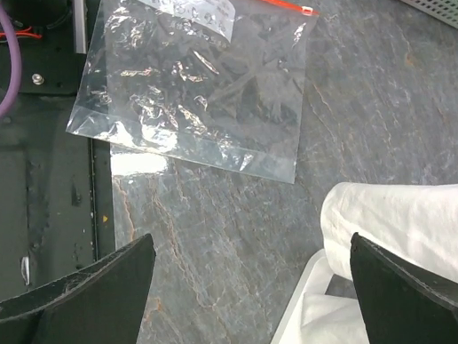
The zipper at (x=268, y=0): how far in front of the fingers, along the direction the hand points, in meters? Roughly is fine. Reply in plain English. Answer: The along-axis distance from the fingertips to the zipper at (x=268, y=0) works out to 0.43 m.
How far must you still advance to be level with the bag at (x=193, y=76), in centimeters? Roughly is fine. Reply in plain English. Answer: The fingertips would draw level with the bag at (x=193, y=76) after a forward move of 31 cm.
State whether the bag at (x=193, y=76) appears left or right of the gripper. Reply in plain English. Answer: With respect to the fingers, the bag at (x=193, y=76) is located on the left.
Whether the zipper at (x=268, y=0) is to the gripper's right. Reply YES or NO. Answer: YES
